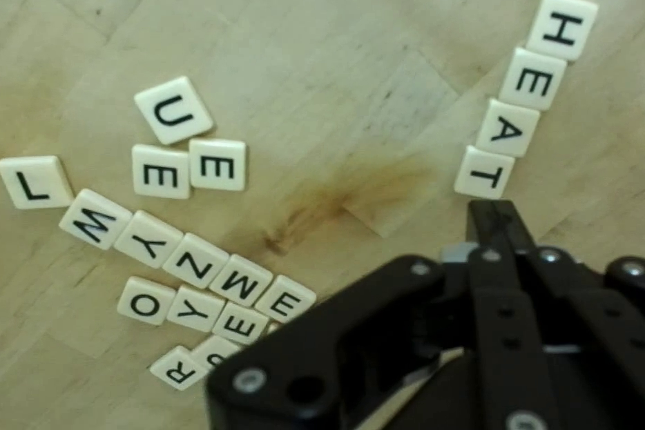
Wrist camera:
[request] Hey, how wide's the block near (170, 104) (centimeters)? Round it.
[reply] It measures about 2cm.
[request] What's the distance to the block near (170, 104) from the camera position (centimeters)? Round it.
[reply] 17cm from the camera.
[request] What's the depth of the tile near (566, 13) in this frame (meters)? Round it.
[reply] Close to 0.17m.
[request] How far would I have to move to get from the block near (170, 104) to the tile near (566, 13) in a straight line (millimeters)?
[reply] I'd say 133mm.
